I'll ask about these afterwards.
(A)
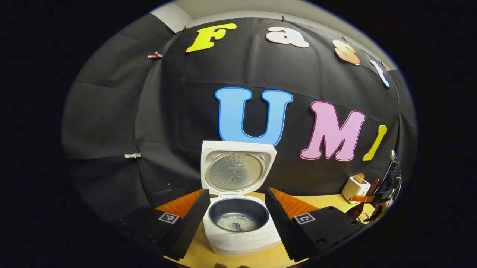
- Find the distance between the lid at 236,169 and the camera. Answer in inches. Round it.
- 15 inches
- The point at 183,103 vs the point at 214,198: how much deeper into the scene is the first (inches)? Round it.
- 6 inches
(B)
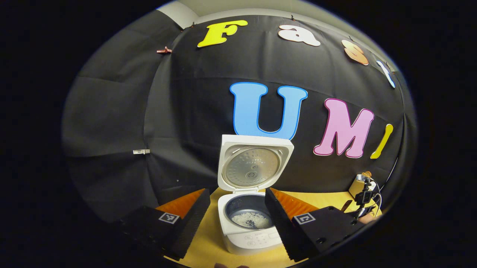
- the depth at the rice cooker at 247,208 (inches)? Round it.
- 17 inches
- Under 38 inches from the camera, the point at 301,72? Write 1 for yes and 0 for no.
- 1
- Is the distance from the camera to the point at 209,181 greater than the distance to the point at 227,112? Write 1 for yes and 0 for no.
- 1
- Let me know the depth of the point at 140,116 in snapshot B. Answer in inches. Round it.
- 19 inches
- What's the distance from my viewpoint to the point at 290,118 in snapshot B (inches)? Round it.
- 19 inches
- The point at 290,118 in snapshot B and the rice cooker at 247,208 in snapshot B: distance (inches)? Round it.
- 19 inches
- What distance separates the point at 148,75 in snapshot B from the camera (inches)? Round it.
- 18 inches
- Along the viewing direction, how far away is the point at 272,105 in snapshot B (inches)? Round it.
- 19 inches
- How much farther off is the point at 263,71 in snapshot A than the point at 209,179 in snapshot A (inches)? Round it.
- 3 inches
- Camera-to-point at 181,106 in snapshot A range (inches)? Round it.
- 22 inches
